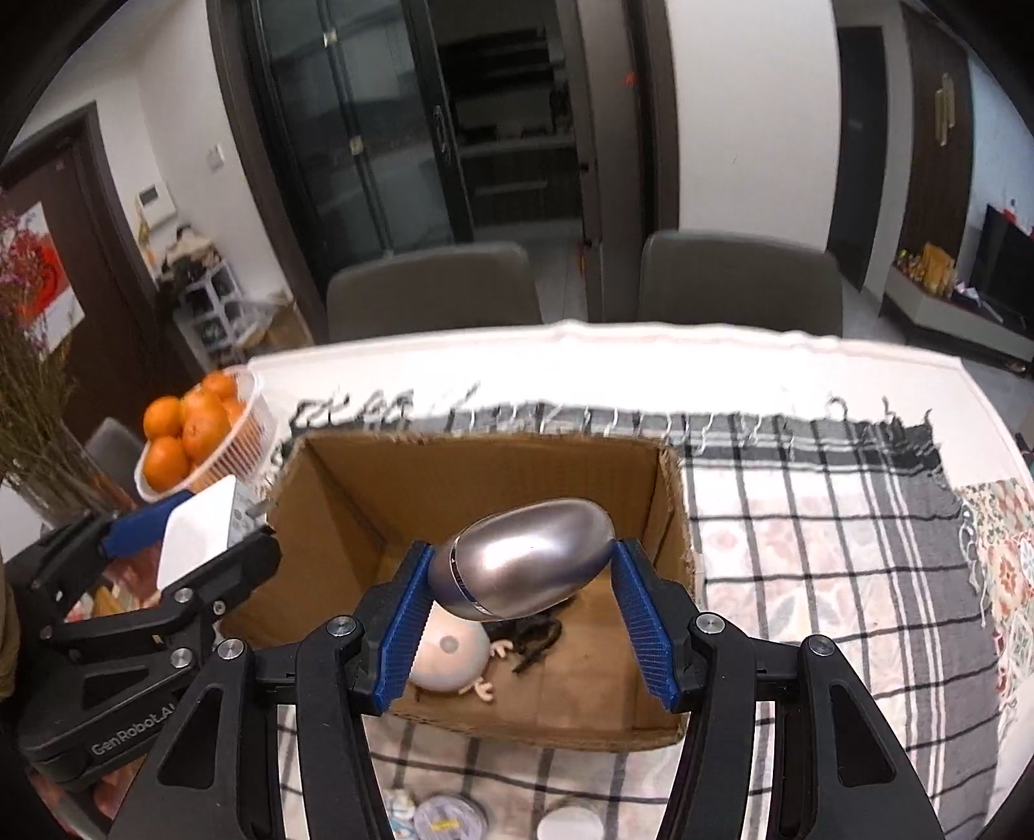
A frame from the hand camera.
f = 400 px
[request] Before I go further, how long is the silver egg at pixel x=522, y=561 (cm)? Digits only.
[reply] 5.0
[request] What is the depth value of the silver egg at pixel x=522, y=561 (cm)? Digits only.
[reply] 9.3
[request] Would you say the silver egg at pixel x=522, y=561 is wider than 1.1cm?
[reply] yes
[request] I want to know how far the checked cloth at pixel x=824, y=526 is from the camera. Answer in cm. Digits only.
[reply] 29.1
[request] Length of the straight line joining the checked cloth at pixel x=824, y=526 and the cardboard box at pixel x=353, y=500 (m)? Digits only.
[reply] 0.417
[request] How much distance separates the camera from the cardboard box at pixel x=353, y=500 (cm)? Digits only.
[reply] 29.1
